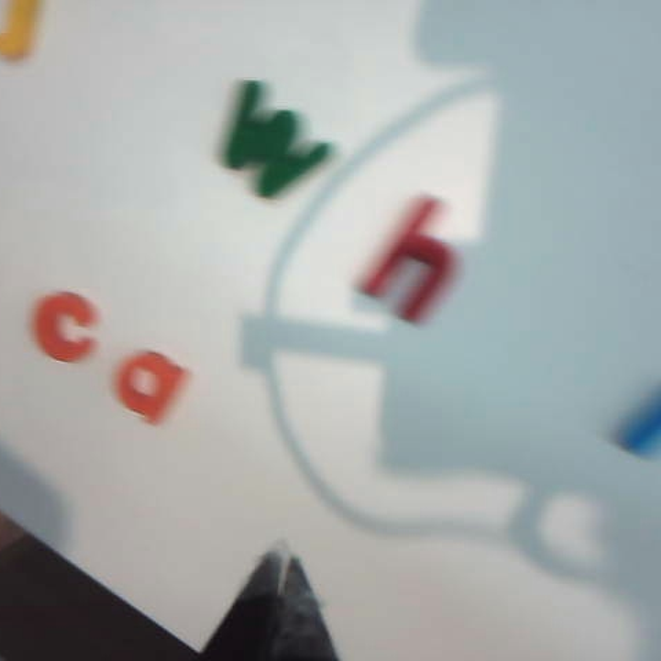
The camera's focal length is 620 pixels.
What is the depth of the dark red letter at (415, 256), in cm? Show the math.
Actual size ≈ 1.8 cm
Edges: (394, 242), (449, 279)
Apparent size = √((449 − 394)² + (279 − 242)²) = 66 px
Depth = focal length × actual size / apparent size = 620 × 1.8 / 66 = 16.9 cm
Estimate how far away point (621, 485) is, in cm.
17.4
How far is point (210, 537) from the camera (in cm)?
22.2
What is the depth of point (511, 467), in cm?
18.2
